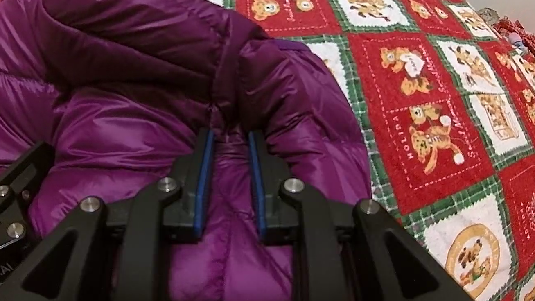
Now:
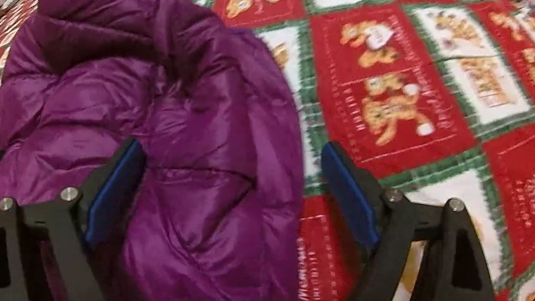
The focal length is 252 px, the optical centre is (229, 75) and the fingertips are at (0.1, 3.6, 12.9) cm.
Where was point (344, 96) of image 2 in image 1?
[394, 123]
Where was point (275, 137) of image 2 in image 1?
[350, 177]
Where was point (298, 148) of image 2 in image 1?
[368, 180]
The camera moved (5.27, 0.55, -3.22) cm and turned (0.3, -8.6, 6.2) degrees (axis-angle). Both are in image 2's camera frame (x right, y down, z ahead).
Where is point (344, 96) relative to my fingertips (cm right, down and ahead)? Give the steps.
Same point in image 1: (394, 123)
Lens distortion: too large to triangulate
Estimated depth ≈ 14.8 cm
Right of the camera ≈ 7.3 cm
Down from the camera ≈ 1.3 cm
From the fingertips = (right, down, depth) - fingertips = (7.3, 1.3, 14.8) - (0.1, 3.6, 12.9) = (7.2, -2.3, 1.9) cm
Between the fingers? no
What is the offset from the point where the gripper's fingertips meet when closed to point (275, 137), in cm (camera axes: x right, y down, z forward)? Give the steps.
Same point in image 1: (350, 177)
Lens distortion: too large to triangulate
Estimated depth ≈ 12.0 cm
Right of the camera ≈ 2.3 cm
Down from the camera ≈ 3.1 cm
From the fingertips = (right, down, depth) - fingertips = (2.3, 3.1, 12.0) - (0.1, 3.6, 12.9) = (2.2, -0.5, -0.9) cm
Between the fingers? maybe
